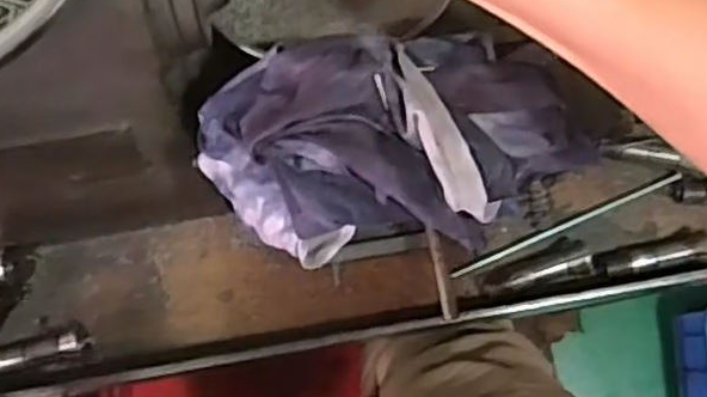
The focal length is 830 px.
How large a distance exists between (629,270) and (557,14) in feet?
1.068

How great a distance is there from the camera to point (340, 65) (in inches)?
14.10

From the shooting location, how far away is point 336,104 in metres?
0.352

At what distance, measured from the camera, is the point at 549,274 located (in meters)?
0.577

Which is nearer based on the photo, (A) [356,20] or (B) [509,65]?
(B) [509,65]

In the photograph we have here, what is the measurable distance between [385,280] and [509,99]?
0.243 m

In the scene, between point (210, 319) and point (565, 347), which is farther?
point (565, 347)

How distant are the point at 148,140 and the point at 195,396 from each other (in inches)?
19.79

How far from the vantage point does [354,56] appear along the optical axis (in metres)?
0.364

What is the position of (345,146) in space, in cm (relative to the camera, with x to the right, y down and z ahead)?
(-0.3, -2.2, 35.8)

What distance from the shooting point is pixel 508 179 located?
1.203ft

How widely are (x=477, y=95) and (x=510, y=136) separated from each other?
0.079 feet

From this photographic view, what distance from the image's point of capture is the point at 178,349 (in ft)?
1.919

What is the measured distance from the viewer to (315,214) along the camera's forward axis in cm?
37.2

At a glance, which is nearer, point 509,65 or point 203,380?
point 509,65

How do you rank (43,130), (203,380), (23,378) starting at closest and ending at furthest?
(43,130) → (23,378) → (203,380)

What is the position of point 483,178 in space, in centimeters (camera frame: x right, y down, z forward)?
(5.6, -0.9, 36.0)

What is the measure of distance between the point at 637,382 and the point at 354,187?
1.047m

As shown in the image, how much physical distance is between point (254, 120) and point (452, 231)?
0.337 ft

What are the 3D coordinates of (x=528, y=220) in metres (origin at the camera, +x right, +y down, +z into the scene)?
(0.129, 0.016, 0.608)

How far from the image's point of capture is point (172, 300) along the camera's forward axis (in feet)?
1.937

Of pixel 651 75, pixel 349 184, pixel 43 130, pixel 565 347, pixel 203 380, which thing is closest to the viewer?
pixel 651 75

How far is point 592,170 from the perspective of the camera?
61.0cm
